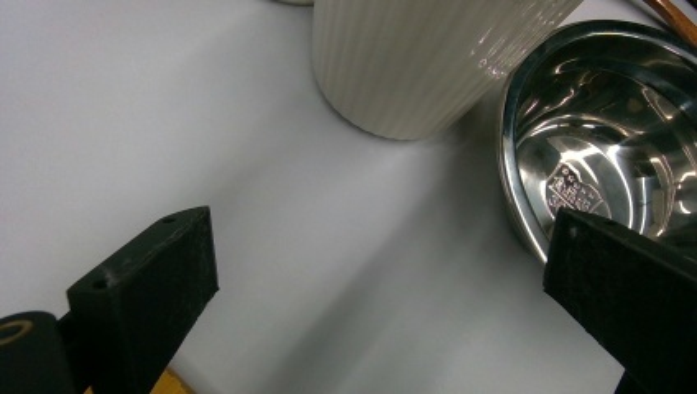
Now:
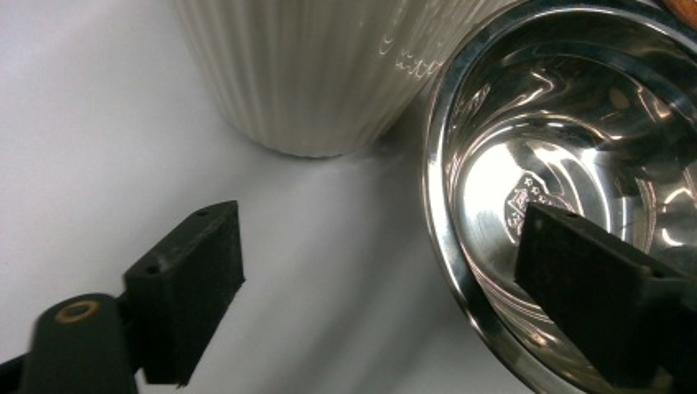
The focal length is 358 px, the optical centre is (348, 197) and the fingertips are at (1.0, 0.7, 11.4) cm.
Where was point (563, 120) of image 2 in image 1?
[595, 122]
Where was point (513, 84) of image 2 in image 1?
[556, 91]
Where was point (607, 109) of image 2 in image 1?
[627, 113]
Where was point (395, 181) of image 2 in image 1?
[461, 165]
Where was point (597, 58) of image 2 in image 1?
[624, 72]
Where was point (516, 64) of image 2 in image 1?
[561, 74]
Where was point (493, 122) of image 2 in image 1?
[538, 121]
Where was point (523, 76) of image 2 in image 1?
[565, 84]
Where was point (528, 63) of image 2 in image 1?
[569, 74]
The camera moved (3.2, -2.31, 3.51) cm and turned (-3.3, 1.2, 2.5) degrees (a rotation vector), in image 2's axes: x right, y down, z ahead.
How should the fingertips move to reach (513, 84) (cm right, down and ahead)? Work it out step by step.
Same point in image 1: (556, 91)
Lens distortion: small
With the camera's turn undone = (556, 91) rotated by (3.3, -1.2, -2.5) degrees = (545, 61)
Disparity in x = 545 - 513 = 32 px
Pixels from centre = 545 - 348 = 197 px
Depth = (focal length * move right - pixels from centre * move ahead) / disparity = (358 * 3.2 - 197 * 3.51) / 32 = (1145.6 - 691.47) / 32 = 454.13 / 32 = 14.2 cm
Right of the camera = (x - centre x) * depth / focal length = (513 - 348) * 14.2 / 358 = 6.5 cm
Down from the camera = (y - centre y) * depth / focal length = (84 - 197) * 14.2 / 358 = -4.5 cm
Offset = (right, down, depth) - fingertips = (6.5, -4.5, 14.2) - (1.0, 0.7, 11.4) = (5.5, -5.2, 2.8) cm
Between the fingers? no
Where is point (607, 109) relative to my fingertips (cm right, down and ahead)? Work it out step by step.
Same point in image 1: (627, 113)
Lens distortion: small
With the camera's turn undone = (627, 113) rotated by (3.3, -1.2, -2.5) degrees = (615, 80)
Disparity in y = 80 - 109 = -29 px
Pixels from centre = 80 - 197 = -117 px
Depth = (focal length * move down - pixels from centre * move ahead) / disparity = (358 * (-2.31) - (-117) * 3.51) / (-29) = (-826.98 - (-410.67)) / (-29) = -416.31 / (-29) = 14.4 cm
Right of the camera: about 10.6 cm
Down from the camera: about -3.6 cm
Offset = (right, down, depth) - fingertips = (10.6, -3.6, 14.4) - (1.0, 0.7, 11.4) = (9.6, -4.3, 3.0) cm
Between the fingers? no
